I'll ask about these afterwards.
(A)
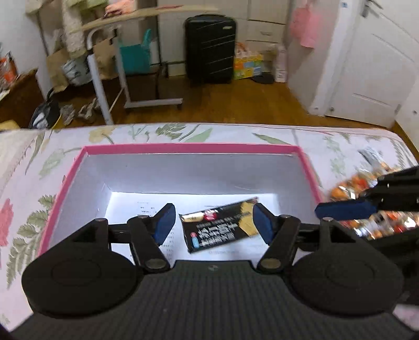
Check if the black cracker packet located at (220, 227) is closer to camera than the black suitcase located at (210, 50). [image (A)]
yes
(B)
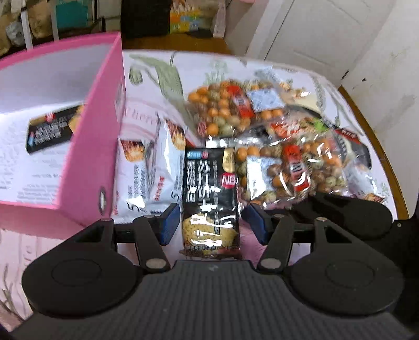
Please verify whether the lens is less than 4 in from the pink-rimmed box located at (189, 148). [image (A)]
no
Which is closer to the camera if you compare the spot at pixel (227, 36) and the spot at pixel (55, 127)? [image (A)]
the spot at pixel (55, 127)
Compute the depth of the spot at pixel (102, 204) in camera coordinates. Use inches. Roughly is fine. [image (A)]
11 in
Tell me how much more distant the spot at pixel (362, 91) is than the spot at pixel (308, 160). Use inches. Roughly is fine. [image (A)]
28 in
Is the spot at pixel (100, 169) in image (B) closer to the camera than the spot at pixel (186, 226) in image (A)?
yes
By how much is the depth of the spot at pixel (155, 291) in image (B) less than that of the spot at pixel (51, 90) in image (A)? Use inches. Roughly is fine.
44 in
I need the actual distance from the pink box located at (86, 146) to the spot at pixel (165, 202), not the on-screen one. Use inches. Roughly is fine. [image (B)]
4 in
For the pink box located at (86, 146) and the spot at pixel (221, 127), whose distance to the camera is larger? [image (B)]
the spot at pixel (221, 127)
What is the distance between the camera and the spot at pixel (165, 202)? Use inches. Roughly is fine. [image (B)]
7 in
